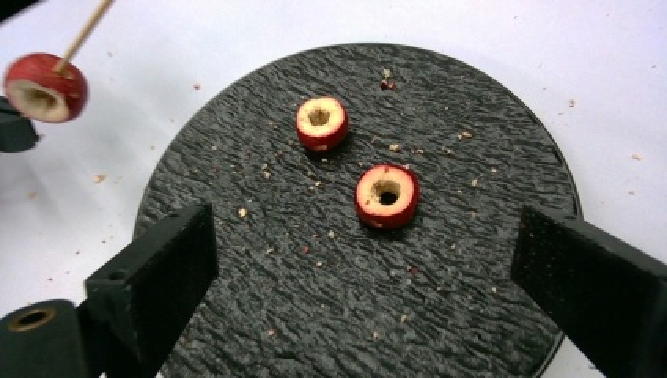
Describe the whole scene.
A round, dark, textured board sits on a white surface, with two small red fruits on it that have holes through their pale middles. Another red fruit is on a thin wooden stick at the upper left, and bits of crumbs are scattered around. Black gripper jaws reach in from the left and right edges.
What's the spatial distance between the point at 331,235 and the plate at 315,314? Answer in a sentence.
The Euclidean distance from the point at 331,235 to the plate at 315,314 measures 3.8cm.
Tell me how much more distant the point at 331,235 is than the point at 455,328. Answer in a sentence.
The point at 331,235 is farther from the camera than the point at 455,328 by 3.5cm.
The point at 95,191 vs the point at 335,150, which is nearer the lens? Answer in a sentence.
Between the point at 95,191 and the point at 335,150, the one closer to the camera is the point at 335,150.
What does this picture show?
It shows small cored red fruits, two on a round black board and one on a wooden stick, seen between the black jaws of a gripper.
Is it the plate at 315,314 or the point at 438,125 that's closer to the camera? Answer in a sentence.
Between the plate at 315,314 and the point at 438,125, the lens is nearest to the plate at 315,314.
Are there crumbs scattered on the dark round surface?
Yes, small crumbs are scattered across it.
